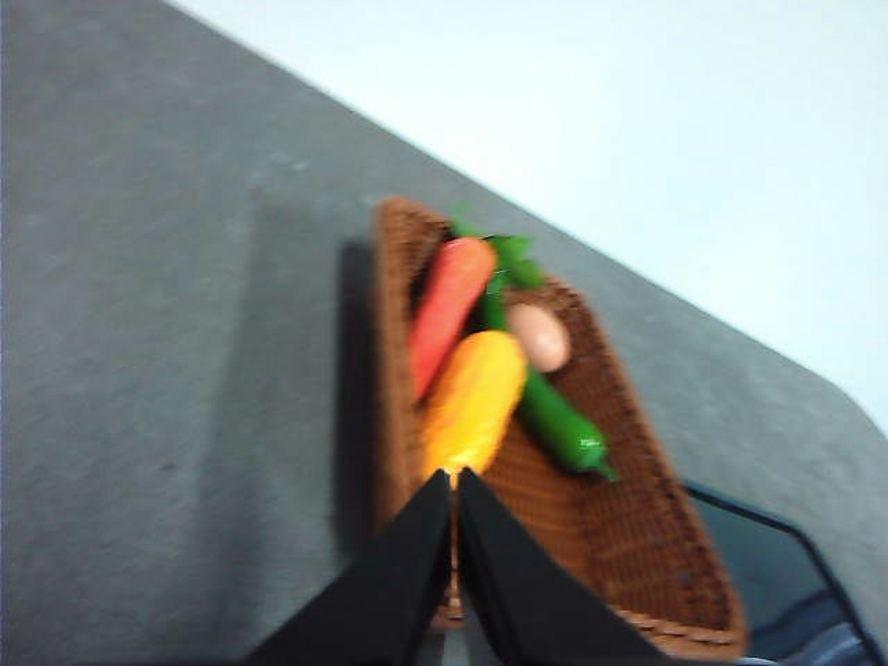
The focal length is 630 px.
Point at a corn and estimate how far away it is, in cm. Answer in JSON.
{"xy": [475, 403], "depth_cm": 32.4}
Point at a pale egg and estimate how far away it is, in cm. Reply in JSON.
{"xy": [540, 337], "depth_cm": 45.5}
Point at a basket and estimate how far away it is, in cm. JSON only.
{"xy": [632, 543], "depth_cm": 36.0}
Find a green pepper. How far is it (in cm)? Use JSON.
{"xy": [558, 421], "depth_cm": 39.6}
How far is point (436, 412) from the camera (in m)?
0.319
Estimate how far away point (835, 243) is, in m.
0.943
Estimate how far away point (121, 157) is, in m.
0.404
